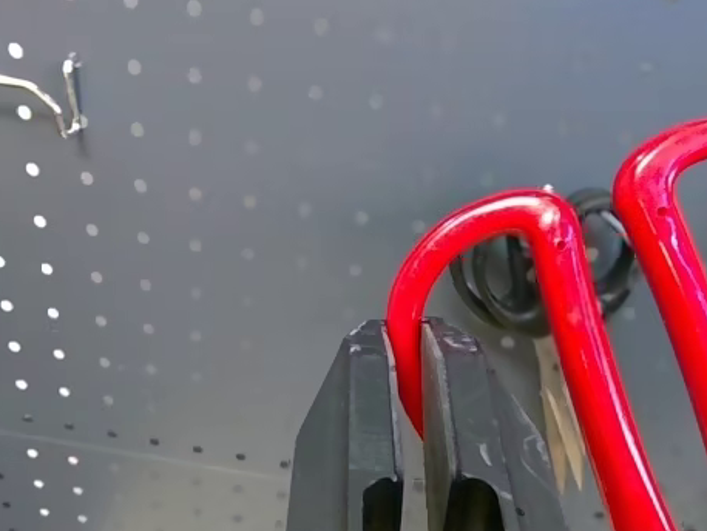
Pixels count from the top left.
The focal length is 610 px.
<question>Estimate the camera's range to the point at (x=295, y=275).</question>
<answer>0.273 m</answer>
<question>Estimate the camera's range to the point at (x=701, y=510).</question>
<answer>0.299 m</answer>
<question>Estimate the camera's range to the point at (x=416, y=99).</question>
<answer>0.237 m</answer>
<question>Estimate the camera's range to the point at (x=672, y=263).</question>
<answer>0.102 m</answer>
<question>Estimate the camera's range to the point at (x=525, y=520).</question>
<answer>0.070 m</answer>
<question>Estimate the camera's range to the point at (x=295, y=314).</question>
<answer>0.281 m</answer>
<question>What's the range from the camera to the point at (x=375, y=206)?</question>
<answer>0.256 m</answer>
